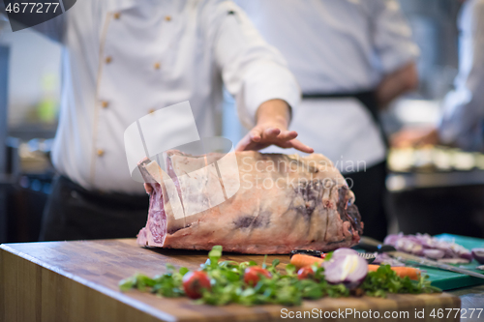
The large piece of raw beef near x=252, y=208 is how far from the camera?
roughly 1.34 meters
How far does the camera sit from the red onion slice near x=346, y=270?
roughly 1.07 meters
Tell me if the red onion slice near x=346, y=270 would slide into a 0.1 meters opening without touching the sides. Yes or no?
yes
